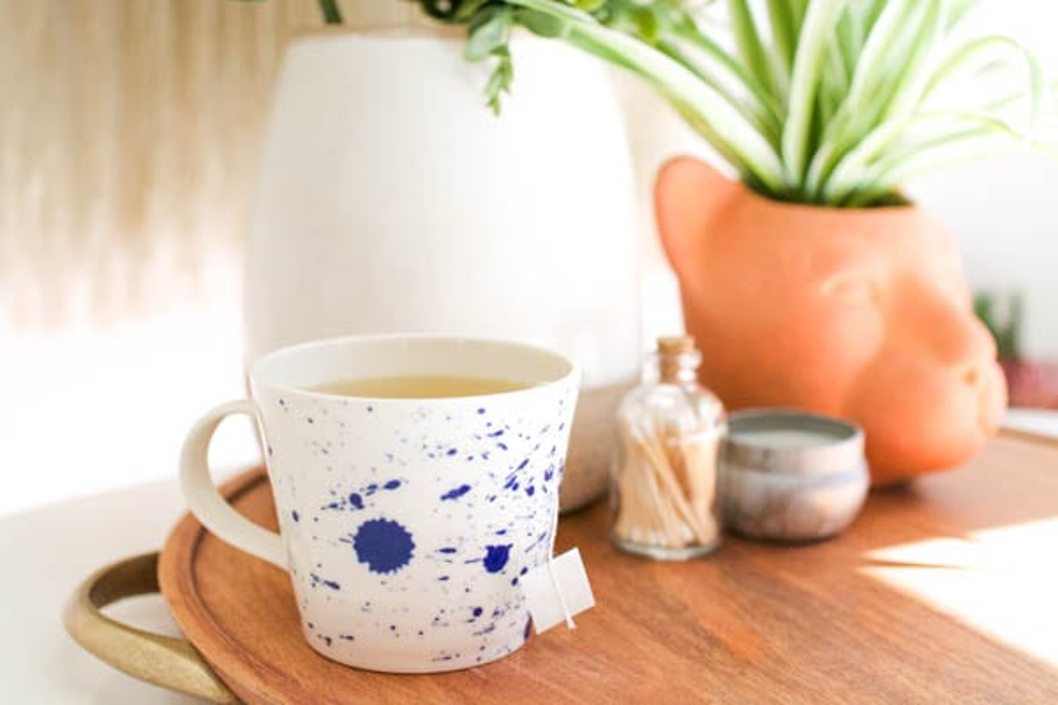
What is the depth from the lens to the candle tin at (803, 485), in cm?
52.1
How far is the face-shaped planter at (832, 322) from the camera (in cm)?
57.2
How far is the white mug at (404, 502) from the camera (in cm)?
38.6
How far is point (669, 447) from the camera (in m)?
0.516
